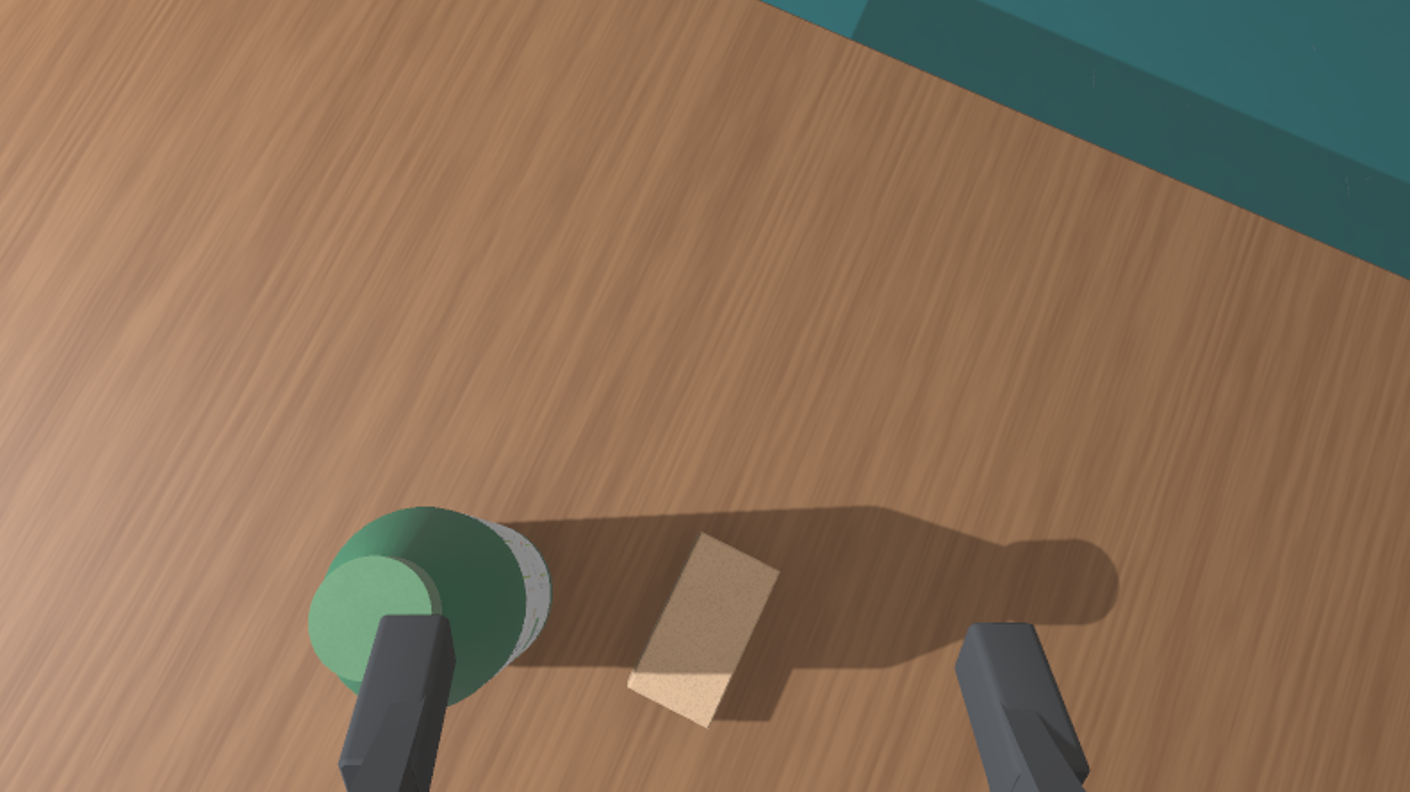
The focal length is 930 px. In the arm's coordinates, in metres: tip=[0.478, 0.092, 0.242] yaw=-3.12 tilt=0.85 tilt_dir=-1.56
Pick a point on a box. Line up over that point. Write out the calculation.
Box: at (703, 630)
Going straight down, the gripper lands at: (653, 588)
Error right in the picture ~ 0.020 m
Error up in the picture ~ -0.016 m
Picture right, in the arm's axes = (cos(yaw), sin(yaw)) = (cos(-3.12), sin(-3.12)) = (-1.000, -0.022)
Picture up, in the arm's axes = (-sin(yaw), cos(yaw)) = (0.022, -1.000)
Move = error right * picture right + error up * picture up = 0.020 * (-1.000, -0.022) + (-0.016) * (0.022, -1.000) = (-0.020, 0.016) m
New position = tip + move = (0.478, 0.092) + (-0.020, 0.016) = (0.458, 0.108) m
Length of the move = sqrt((-0.020)**2 + 0.016**2) = 0.026 m
Lined up before the move (within 0.02 m)? 0.026 >= 0.02, so no
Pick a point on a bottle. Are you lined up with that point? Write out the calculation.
Bottle: at (460, 580)
Going straight down, the gripper lands at: (653, 588)
Error right in the picture ~ -0.059 m
Error up in the picture ~ 0.005 m
Picture right, in the arm's axes = (cos(yaw), sin(yaw)) = (cos(-3.12), sin(-3.12)) = (-1.000, -0.022)
Picture up, in the arm's axes = (-sin(yaw), cos(yaw)) = (0.022, -1.000)
Move = error right * picture right + error up * picture up = -0.059 * (-1.000, -0.022) + 0.005 * (0.022, -1.000) = (0.059, -0.004) m
New position = tip + move = (0.478, 0.092) + (0.059, -0.004) = (0.537, 0.088) m
Length of the move = sqrt(0.059**2 + (-0.004)**2) = 0.059 m
Lined up (within 0.02 m)? 0.059 >= 0.02, so no
